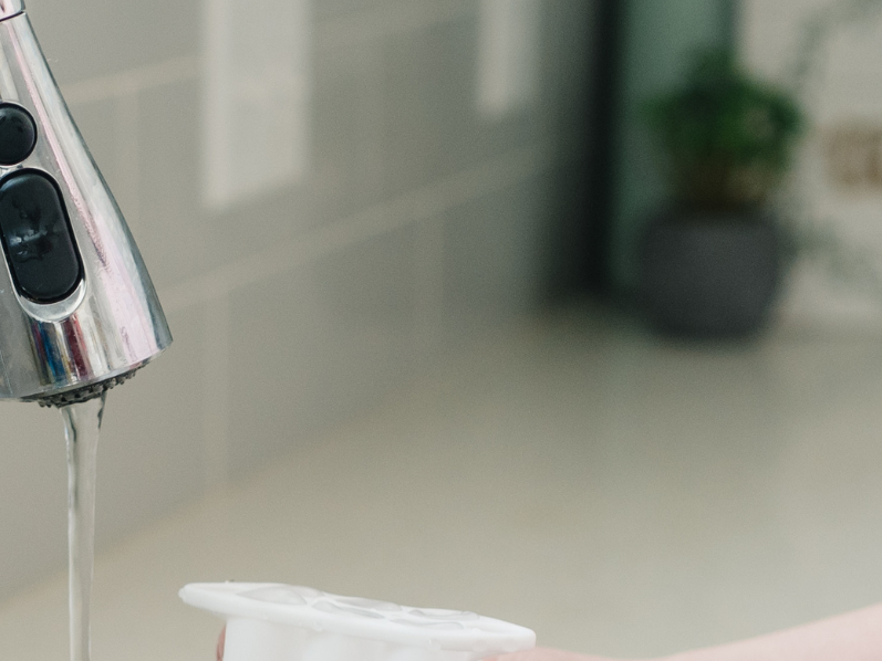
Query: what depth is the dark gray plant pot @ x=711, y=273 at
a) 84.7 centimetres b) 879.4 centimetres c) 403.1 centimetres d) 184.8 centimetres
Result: d
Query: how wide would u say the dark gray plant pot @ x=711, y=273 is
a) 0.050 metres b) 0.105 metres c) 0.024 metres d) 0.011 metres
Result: b
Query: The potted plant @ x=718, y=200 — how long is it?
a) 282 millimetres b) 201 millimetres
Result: b
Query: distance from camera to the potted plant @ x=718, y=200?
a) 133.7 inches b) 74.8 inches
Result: b
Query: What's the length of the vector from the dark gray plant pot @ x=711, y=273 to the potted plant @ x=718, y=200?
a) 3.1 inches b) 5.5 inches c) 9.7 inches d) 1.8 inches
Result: a
